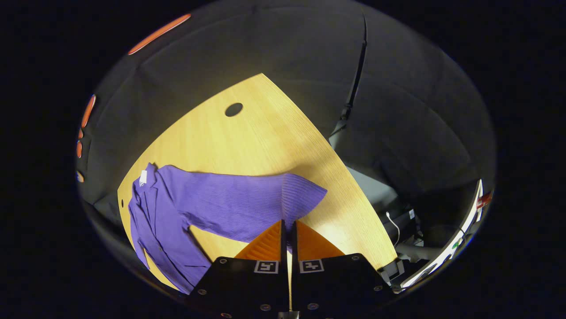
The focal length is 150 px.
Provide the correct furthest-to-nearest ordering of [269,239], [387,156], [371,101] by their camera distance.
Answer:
[387,156]
[371,101]
[269,239]

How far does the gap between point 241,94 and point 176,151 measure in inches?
11.04

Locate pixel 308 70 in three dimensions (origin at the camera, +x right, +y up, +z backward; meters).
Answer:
(0.089, 0.375, -0.401)

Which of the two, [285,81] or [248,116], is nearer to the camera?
[248,116]

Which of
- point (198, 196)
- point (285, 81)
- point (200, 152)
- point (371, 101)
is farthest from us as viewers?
point (371, 101)

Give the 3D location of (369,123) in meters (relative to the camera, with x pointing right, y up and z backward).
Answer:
(0.447, 0.241, -0.626)

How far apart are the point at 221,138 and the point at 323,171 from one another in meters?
0.252

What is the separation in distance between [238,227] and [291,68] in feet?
1.766

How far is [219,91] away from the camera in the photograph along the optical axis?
0.402 m

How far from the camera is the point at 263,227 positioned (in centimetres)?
23.5

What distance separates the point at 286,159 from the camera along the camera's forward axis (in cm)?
27.9

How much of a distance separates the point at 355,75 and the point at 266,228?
0.680 meters

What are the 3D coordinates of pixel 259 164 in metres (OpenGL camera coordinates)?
(-0.048, 0.000, -0.285)

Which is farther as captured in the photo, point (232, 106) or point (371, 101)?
point (371, 101)

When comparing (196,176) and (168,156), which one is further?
(168,156)

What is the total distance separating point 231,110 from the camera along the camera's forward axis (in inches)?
14.06

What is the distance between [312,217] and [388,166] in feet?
2.486

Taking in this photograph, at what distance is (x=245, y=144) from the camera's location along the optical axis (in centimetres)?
30.8

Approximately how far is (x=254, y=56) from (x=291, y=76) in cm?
16.5

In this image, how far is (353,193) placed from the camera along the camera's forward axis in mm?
231

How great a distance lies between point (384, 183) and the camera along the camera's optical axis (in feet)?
2.745

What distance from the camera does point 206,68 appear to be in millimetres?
269

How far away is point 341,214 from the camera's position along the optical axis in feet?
0.731
